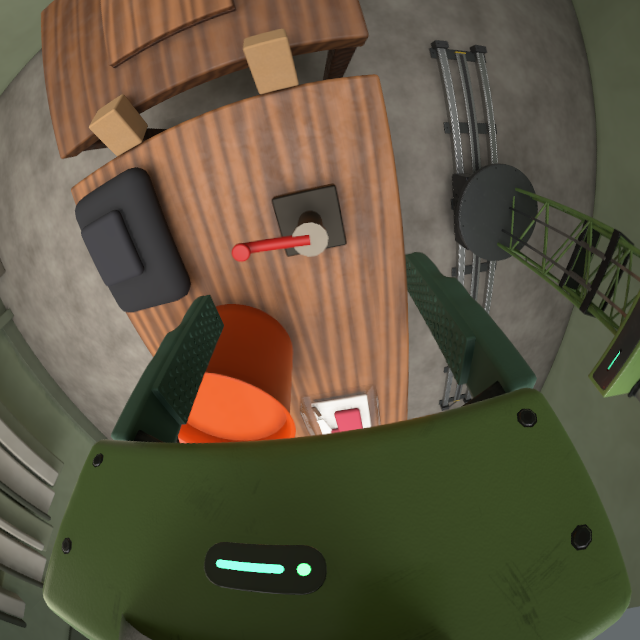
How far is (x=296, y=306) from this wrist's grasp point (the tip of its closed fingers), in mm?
650

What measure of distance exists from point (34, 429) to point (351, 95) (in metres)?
3.64

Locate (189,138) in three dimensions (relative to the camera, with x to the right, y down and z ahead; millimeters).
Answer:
(-309, -429, 516)

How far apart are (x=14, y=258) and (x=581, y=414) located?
5.00 metres

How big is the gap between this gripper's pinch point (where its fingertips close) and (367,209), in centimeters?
57.1

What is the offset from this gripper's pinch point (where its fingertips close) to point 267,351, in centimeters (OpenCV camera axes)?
(-12.3, 9.2, 53.2)

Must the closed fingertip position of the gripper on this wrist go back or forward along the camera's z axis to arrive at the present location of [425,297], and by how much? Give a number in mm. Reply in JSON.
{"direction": "back", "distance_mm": 34}

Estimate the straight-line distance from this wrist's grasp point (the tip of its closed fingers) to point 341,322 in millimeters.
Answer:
686

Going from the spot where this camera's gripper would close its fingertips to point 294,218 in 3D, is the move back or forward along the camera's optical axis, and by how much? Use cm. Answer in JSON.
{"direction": "forward", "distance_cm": 46.6}

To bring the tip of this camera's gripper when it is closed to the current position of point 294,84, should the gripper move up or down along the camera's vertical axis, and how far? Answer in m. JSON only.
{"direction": "up", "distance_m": 0.494}

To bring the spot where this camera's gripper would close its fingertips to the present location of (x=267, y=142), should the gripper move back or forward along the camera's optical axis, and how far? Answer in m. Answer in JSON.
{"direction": "forward", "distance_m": 0.396}

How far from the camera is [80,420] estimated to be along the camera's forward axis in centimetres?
226.3

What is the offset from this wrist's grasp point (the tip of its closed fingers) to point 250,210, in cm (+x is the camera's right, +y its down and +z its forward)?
(-16.3, -25.1, 48.7)

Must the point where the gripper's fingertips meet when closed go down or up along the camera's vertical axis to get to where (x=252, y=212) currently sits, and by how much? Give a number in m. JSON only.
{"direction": "up", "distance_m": 0.247}

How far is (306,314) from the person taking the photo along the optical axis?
808mm

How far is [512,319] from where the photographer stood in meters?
1.74

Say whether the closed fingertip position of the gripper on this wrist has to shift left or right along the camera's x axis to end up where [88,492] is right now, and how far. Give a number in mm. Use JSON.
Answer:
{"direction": "left", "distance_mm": 47}

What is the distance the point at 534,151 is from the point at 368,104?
1364 mm

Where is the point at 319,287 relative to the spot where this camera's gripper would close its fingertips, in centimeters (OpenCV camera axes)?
(0.5, -7.4, 61.5)

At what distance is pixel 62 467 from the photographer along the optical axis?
168.9 cm
